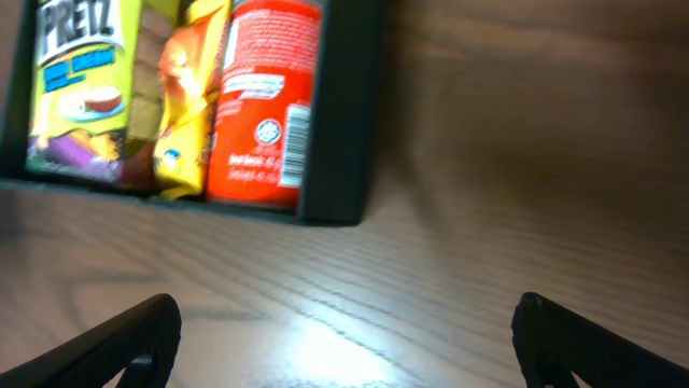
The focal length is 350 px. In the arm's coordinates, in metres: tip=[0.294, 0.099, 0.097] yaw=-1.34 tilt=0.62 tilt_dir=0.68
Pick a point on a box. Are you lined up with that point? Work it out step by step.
Box: at (342, 112)
Going straight down, the gripper lands at: (398, 277)
Offset right in the image ≈ -0.019 m
Offset up in the image ≈ 0.081 m
Image right, in the arm's axes = (cos(yaw), sin(yaw)) = (cos(-1.34), sin(-1.34)) = (0.229, -0.973)
Image up, in the arm's axes = (-sin(yaw), cos(yaw)) = (0.973, 0.229)
Move = offset right × image right + offset up × image up = -0.019 × (0.229, -0.973) + 0.081 × (0.973, 0.229) = (0.074, 0.037) m
Target = tip + move = (0.294, 0.099) + (0.074, 0.037) = (0.368, 0.136) m
Distance to move = √(0.074² + 0.037²) = 0.083 m
Lined up (within 0.02 m)? 0.083 ≥ 0.02, so no
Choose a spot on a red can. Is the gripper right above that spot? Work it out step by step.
Red can: at (266, 91)
Going straight down, the gripper lands at: (398, 277)
Offset right in the image ≈ -0.048 m
Offset up in the image ≈ 0.086 m
Image right, in the arm's axes = (cos(yaw), sin(yaw)) = (cos(-1.34), sin(-1.34)) = (0.229, -0.973)
Image up, in the arm's axes = (-sin(yaw), cos(yaw)) = (0.973, 0.229)
Move = offset right × image right + offset up × image up = -0.048 × (0.229, -0.973) + 0.086 × (0.973, 0.229) = (0.073, 0.066) m
Target = tip + move = (0.294, 0.099) + (0.073, 0.066) = (0.367, 0.165) m
Distance to move = √(0.073² + 0.066²) = 0.098 m
Lined up (within 0.02 m)? 0.098 ≥ 0.02, so no
